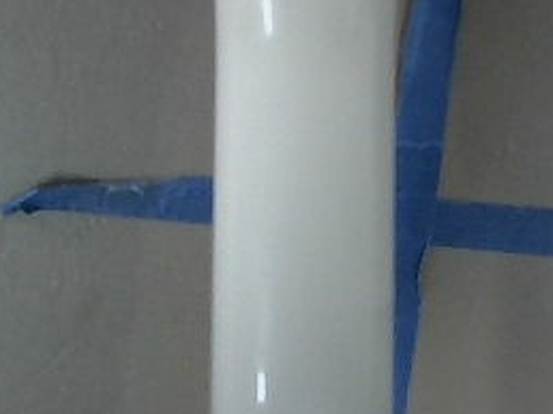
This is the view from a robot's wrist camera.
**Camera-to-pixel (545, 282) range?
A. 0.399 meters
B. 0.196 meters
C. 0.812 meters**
B. 0.196 meters

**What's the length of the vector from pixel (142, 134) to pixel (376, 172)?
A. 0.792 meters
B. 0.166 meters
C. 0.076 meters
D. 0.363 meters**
C. 0.076 meters

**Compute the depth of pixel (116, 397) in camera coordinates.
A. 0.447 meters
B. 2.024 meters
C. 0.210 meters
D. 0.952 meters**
C. 0.210 meters

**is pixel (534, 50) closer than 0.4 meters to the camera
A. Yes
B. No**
A. Yes

